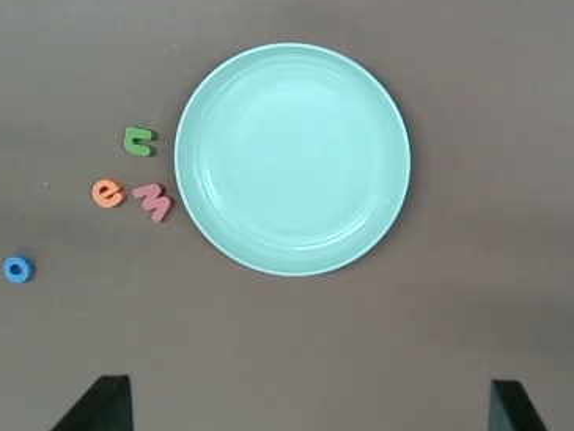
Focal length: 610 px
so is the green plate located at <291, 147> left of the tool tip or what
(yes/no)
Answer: Yes.
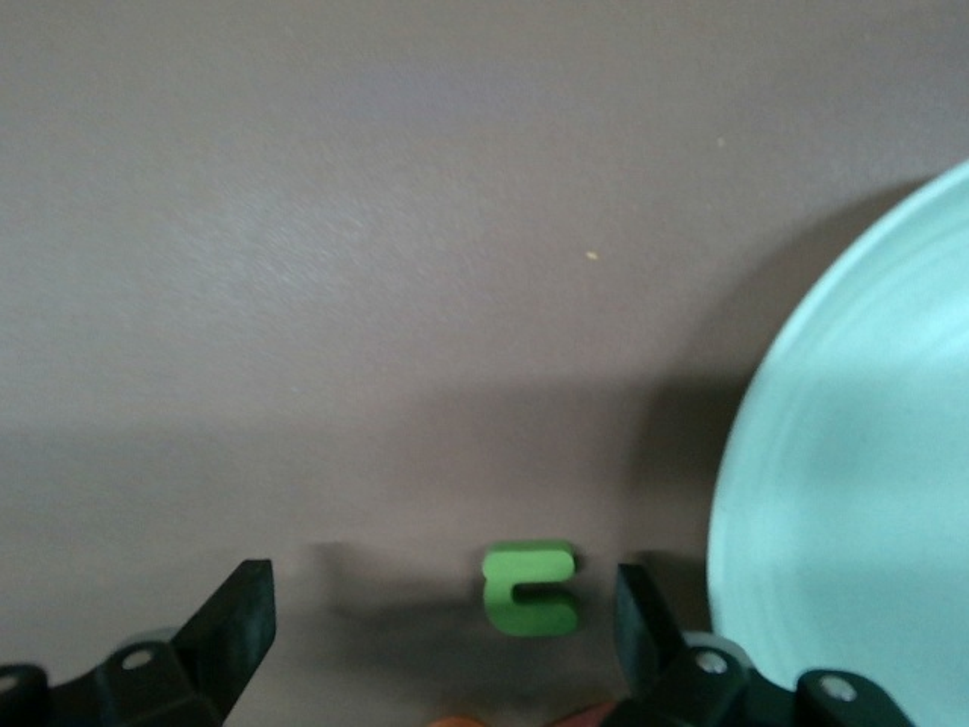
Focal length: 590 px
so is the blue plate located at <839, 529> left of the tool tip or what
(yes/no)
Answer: No.
